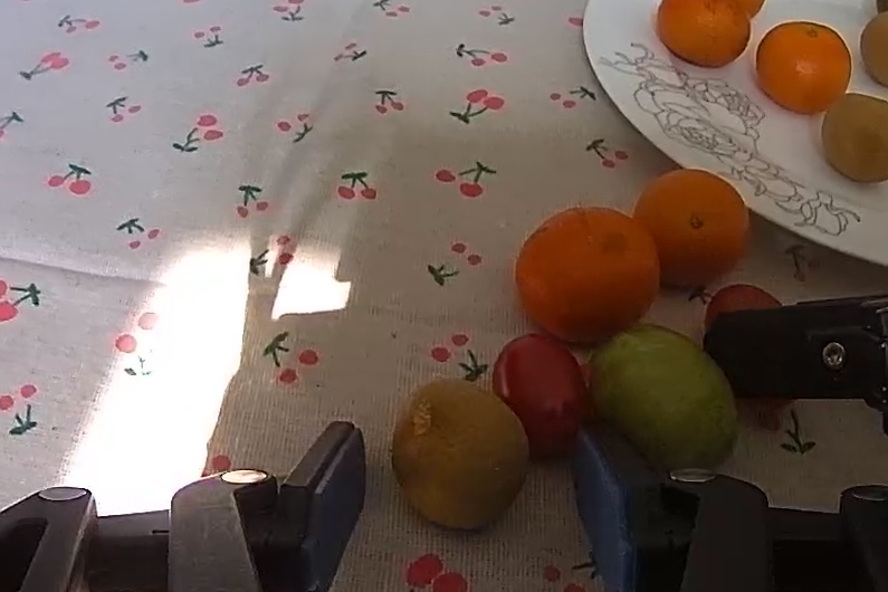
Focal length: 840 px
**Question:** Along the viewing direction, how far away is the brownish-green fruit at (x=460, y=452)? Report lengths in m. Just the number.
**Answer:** 0.152

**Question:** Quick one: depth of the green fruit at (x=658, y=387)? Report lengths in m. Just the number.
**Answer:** 0.163

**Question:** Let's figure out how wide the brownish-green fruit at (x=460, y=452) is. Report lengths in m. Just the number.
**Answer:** 0.026

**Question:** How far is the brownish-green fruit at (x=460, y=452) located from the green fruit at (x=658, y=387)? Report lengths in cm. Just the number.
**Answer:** 4.2

